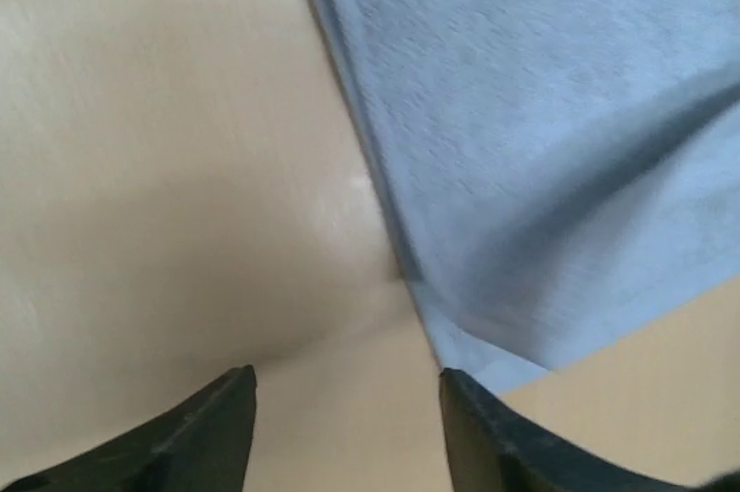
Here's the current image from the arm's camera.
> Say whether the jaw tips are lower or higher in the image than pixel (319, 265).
lower
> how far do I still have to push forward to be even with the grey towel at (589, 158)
7.4 cm
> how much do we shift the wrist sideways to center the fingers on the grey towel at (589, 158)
right 8.0 cm
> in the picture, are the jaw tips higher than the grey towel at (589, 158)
no
